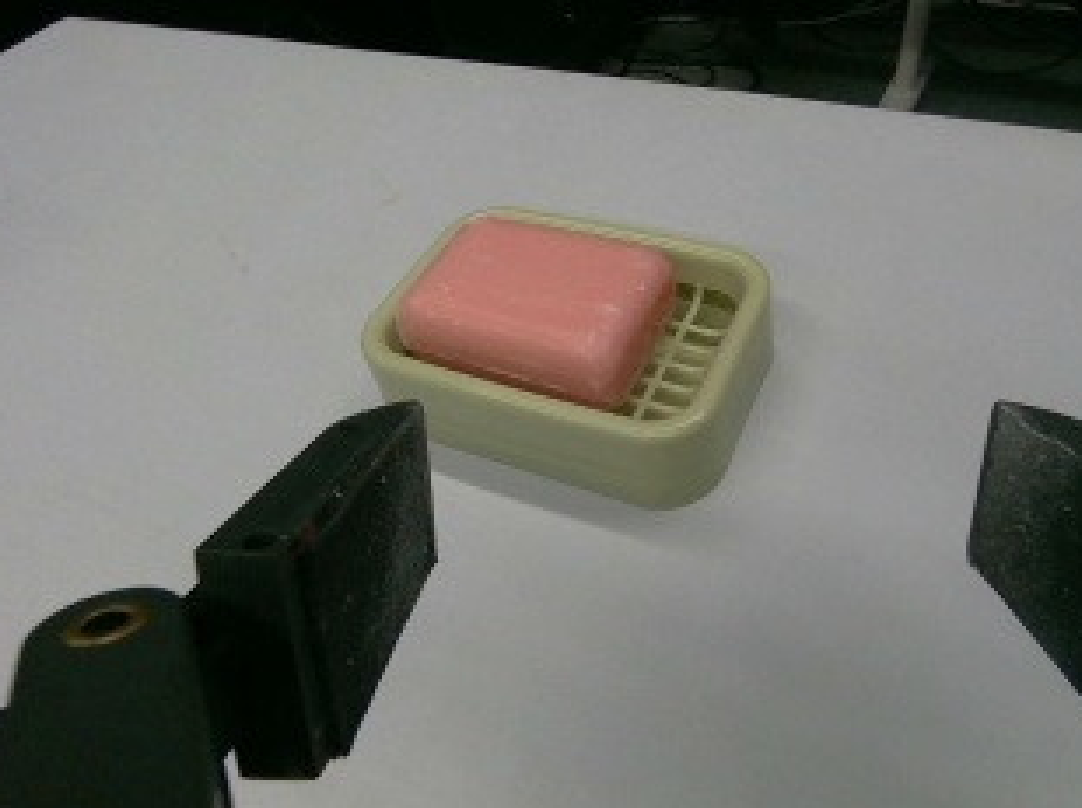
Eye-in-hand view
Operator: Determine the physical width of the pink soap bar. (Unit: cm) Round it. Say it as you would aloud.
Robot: eight centimetres
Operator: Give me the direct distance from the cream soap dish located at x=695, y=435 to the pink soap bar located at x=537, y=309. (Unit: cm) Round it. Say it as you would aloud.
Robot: six centimetres
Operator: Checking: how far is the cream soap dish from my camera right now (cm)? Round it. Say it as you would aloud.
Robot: twenty-one centimetres
